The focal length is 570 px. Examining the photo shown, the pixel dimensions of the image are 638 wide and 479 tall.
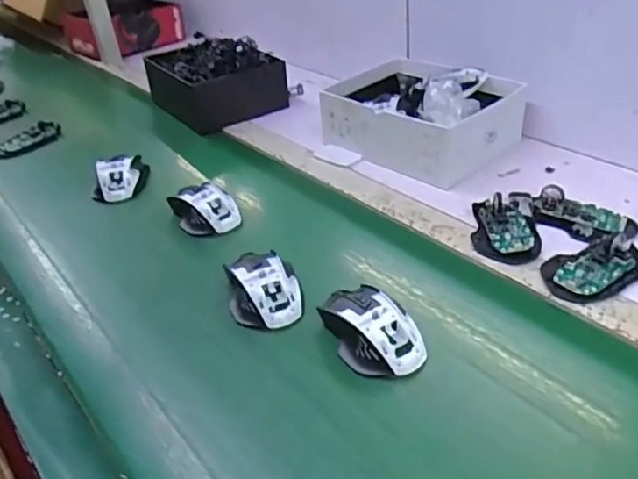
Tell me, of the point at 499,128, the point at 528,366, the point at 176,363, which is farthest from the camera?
the point at 499,128

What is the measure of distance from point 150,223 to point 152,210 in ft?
0.07

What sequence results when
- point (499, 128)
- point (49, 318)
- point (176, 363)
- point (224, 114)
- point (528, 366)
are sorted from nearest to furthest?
point (528, 366)
point (176, 363)
point (49, 318)
point (499, 128)
point (224, 114)

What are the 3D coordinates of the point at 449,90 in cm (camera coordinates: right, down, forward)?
(17.2, -19.7, 75.5)

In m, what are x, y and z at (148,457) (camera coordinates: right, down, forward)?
(-0.136, 0.174, 0.456)

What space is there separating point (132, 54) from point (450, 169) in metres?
0.96

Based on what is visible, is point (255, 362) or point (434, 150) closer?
point (255, 362)

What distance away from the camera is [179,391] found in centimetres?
51.0

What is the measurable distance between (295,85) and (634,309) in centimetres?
74.4

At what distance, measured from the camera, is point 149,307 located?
616 millimetres

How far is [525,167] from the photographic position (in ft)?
2.56

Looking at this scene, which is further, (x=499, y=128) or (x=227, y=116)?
(x=227, y=116)

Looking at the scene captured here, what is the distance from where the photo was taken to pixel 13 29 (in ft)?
5.37

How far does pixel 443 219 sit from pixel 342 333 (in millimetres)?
238

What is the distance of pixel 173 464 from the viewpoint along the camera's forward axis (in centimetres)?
44.7

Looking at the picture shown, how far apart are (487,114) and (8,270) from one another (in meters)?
0.64

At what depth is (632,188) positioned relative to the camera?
2.350 ft

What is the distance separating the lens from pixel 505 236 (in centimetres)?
63.7

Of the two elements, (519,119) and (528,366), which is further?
(519,119)

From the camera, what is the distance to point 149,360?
55.7cm

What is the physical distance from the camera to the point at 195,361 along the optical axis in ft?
1.77

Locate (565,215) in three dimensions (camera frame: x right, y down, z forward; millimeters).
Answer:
(285, -28, 659)

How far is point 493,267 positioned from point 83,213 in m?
0.56
